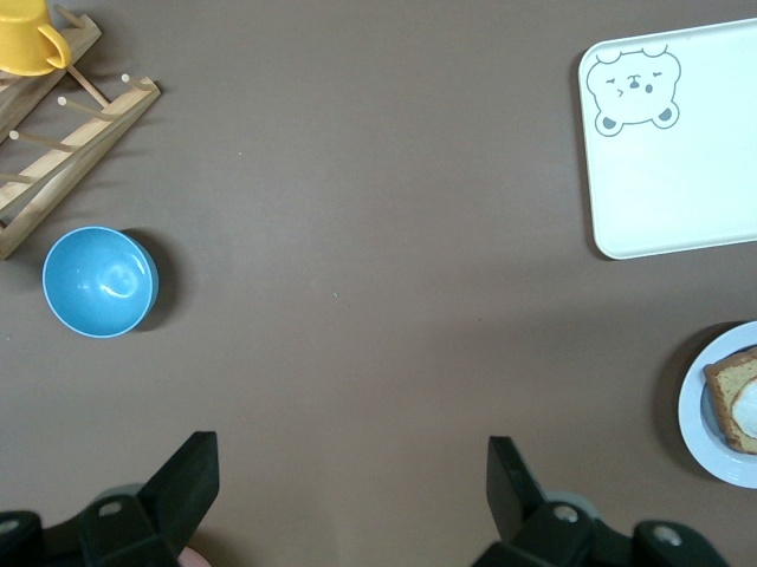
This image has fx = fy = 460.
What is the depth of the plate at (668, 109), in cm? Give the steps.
Real span ≈ 26.8 cm
Edges: (665, 32), (686, 248)
Span in the image = √((686 − 665)² + (248 − 32)²) = 217 px
Distance from the camera = focal length × real span / span in the image = 460 × 26.8 / 217 = 56.8 cm
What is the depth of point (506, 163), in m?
0.580
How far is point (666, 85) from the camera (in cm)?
56.4
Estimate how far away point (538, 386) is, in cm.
60.7
